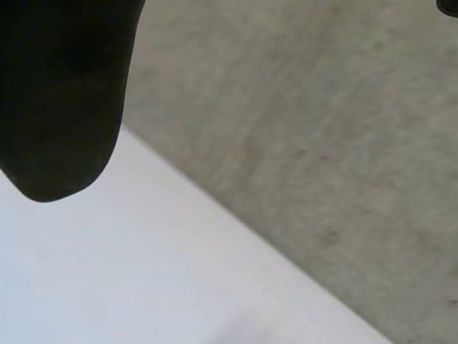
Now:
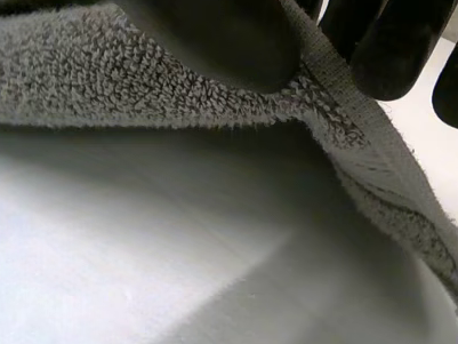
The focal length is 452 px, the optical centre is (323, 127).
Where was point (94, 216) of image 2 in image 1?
out of view
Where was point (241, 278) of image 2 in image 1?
out of view
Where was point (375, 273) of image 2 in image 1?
out of view
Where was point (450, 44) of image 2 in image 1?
[277, 256]
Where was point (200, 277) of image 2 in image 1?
out of view
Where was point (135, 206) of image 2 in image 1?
out of view
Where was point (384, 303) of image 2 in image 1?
out of view
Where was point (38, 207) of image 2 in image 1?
out of view
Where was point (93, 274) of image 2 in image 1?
out of view
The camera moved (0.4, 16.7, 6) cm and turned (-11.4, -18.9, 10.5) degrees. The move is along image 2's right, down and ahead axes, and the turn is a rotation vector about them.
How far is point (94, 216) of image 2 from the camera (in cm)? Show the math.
Same point in image 1: out of view, so can't triangulate
Estimated depth ≈ 18.7 cm
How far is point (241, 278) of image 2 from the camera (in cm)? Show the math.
Same point in image 1: out of view, so can't triangulate
Estimated depth ≈ 18.3 cm
